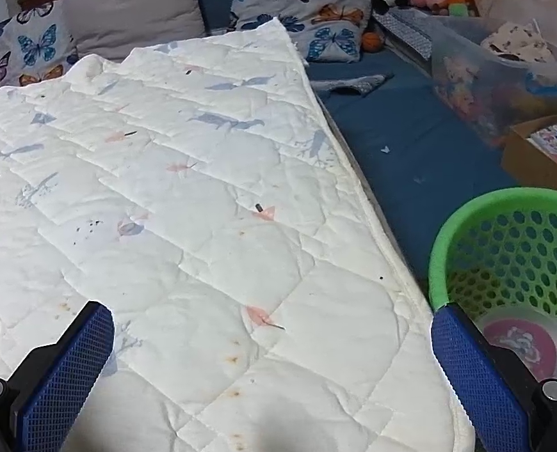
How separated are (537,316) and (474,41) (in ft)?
3.267

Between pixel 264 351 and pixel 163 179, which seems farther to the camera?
pixel 163 179

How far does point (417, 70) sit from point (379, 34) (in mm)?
376

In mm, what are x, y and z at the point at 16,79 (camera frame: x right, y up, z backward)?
(-1167, 629, -1387)

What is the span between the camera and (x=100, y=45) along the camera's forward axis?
4.743ft

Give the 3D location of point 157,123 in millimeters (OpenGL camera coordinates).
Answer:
(-142, 119, -436)

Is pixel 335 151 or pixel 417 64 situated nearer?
pixel 335 151

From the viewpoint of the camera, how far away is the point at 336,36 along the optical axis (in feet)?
4.649

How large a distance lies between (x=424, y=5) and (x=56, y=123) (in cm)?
138.5

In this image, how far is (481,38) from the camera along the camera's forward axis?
97.7 centimetres

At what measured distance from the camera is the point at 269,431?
18.1cm

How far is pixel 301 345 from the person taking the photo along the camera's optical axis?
22.0cm

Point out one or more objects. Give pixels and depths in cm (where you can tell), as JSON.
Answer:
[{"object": "round pink-lidded tub", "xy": [522, 339], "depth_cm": 27.3}, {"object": "clear toy bin", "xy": [506, 70]}]

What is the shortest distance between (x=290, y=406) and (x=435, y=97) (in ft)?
3.747

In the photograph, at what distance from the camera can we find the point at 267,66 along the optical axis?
535 mm

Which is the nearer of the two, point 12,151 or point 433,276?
point 433,276

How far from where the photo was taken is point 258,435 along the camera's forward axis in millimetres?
179

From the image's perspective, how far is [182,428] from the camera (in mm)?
183
